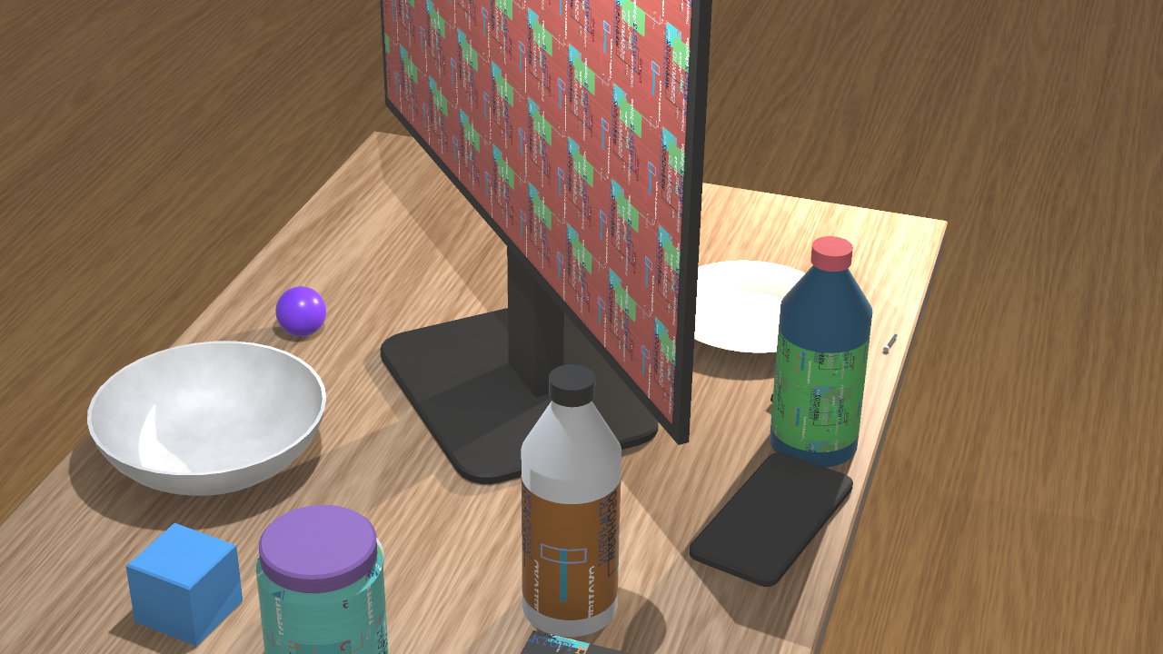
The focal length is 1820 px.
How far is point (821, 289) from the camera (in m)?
1.34
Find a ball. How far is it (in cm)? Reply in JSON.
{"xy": [301, 311], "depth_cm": 153.4}
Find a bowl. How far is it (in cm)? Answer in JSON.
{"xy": [207, 416], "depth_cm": 145.0}
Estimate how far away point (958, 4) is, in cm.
464.9
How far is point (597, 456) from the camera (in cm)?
117.7
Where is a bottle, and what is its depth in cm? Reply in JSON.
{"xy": [821, 360], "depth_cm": 135.8}
